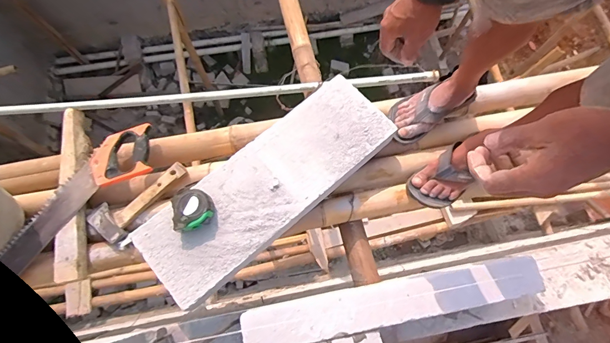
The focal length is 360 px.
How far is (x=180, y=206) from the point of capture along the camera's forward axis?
713 millimetres

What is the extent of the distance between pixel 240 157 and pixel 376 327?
43.9 cm

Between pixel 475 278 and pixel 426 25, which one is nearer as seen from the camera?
pixel 426 25

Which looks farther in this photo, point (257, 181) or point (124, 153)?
point (124, 153)

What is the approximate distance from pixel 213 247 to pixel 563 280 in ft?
2.828

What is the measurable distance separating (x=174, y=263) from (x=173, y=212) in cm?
10.1

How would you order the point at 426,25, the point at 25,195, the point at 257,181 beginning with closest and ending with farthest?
the point at 426,25 < the point at 257,181 < the point at 25,195

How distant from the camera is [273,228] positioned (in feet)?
2.431

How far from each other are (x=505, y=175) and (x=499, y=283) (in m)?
0.460

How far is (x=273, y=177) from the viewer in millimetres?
775

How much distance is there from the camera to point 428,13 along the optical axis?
472 millimetres

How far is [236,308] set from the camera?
1.058 m

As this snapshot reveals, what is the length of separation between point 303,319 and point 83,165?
601 millimetres

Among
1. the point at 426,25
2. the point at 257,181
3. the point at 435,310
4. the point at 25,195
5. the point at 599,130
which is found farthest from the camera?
the point at 25,195

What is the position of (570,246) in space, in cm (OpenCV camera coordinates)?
(69.0, 19.5, 93.0)

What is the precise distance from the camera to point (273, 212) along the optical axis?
752 mm

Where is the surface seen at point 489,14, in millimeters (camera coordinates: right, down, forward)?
(272, -232, 529)

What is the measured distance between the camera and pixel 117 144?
0.838 metres

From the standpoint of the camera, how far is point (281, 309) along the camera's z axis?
2.246 ft

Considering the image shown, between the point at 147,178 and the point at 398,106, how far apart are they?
63.6cm

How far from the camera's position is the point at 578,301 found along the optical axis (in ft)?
2.885

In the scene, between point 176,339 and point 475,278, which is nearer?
point 475,278

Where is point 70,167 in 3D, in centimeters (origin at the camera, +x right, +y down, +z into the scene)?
(-53.9, -1.0, 82.4)
